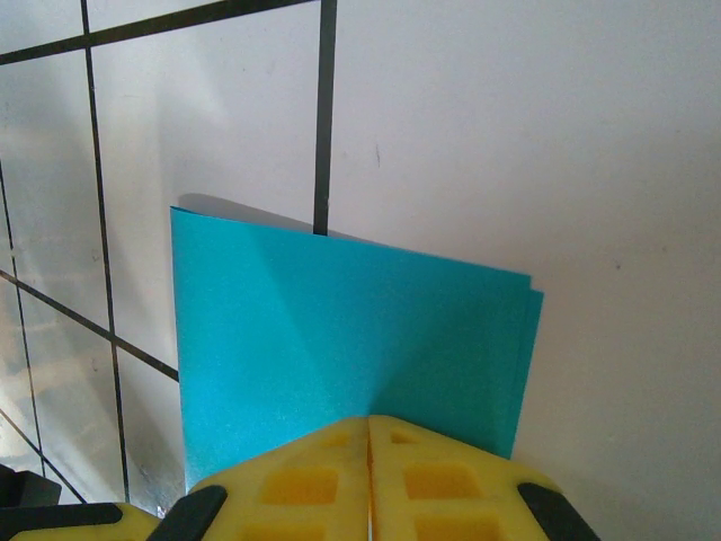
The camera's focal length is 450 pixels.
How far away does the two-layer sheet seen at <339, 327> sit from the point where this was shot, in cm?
9.3
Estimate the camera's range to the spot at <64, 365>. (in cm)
20.0
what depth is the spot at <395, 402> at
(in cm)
8.8
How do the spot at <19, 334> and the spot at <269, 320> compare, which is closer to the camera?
spot at <269, 320>
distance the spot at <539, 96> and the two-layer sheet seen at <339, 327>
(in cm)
5.6
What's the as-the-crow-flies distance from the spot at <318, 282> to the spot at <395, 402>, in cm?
2.9
